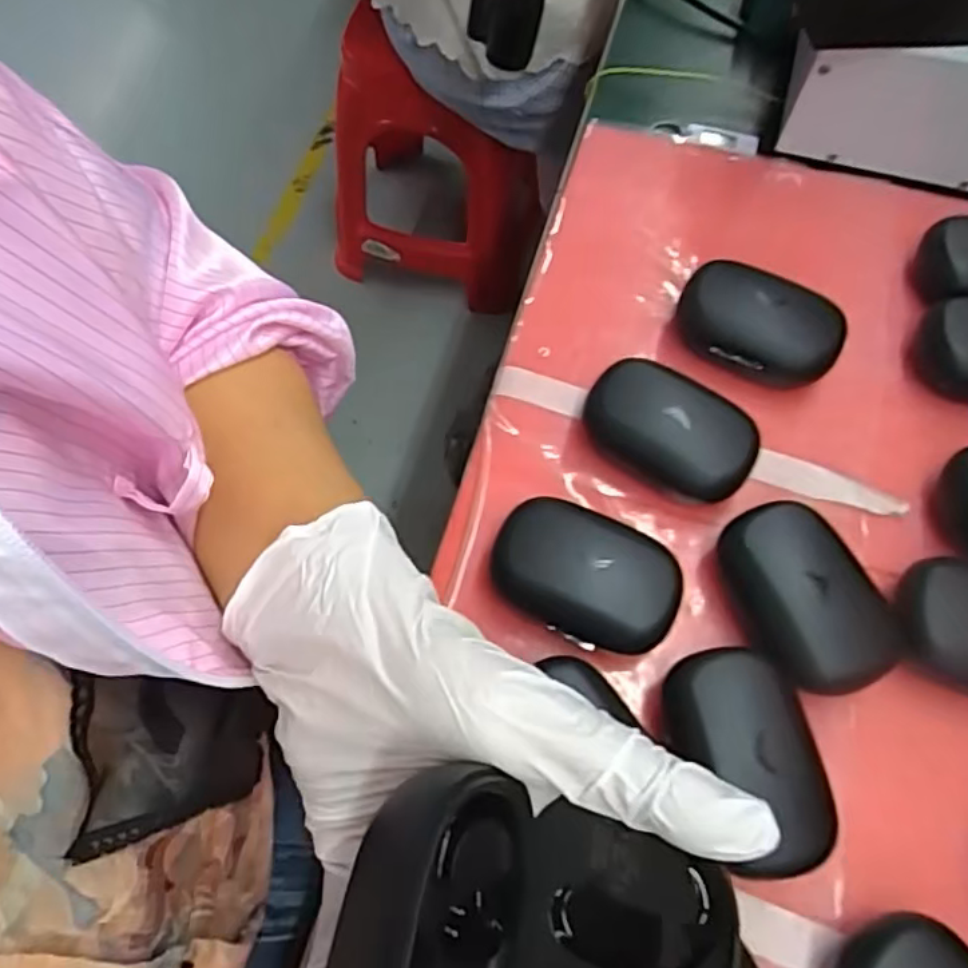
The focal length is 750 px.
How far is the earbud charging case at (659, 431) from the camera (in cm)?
38.1
